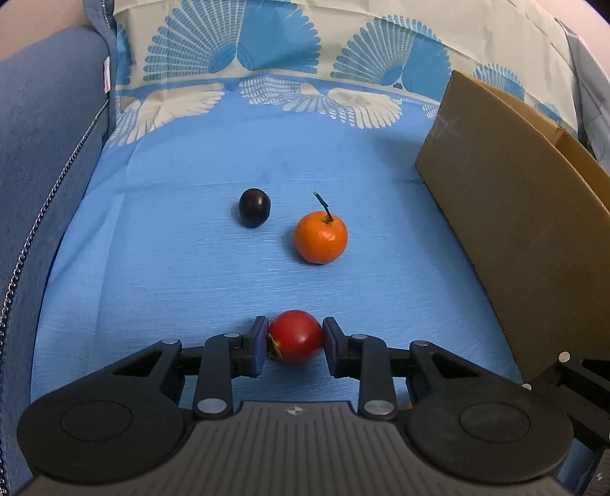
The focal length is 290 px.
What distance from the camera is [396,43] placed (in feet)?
1.225

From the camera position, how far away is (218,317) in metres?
0.170

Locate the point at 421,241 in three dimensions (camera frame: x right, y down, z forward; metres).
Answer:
(0.112, -0.012, 0.239)

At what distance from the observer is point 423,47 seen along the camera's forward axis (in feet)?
1.258

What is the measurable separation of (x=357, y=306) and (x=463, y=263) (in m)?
0.122

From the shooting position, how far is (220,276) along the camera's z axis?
0.188 meters

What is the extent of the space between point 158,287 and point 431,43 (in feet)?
1.912

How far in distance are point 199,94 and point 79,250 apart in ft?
0.982

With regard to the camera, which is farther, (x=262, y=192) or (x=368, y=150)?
(x=368, y=150)

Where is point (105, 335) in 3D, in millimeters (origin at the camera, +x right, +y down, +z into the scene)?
(-123, 51, 147)

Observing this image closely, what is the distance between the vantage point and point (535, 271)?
158 mm

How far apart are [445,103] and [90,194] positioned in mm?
369

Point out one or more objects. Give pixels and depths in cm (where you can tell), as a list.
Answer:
- dark plum (254, 208): 20.6 cm
- stemmed mandarin (321, 237): 18.9 cm
- blue cushion (41, 160)
- brown cardboard box (522, 225): 16.8 cm
- red tomato (295, 336): 13.7 cm
- patterned cloth (266, 57): 35.8 cm

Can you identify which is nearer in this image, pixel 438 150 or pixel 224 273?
pixel 224 273

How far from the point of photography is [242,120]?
31.4 cm

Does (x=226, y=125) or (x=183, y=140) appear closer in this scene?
(x=183, y=140)

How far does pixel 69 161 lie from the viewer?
0.198m

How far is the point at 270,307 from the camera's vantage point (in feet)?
0.591
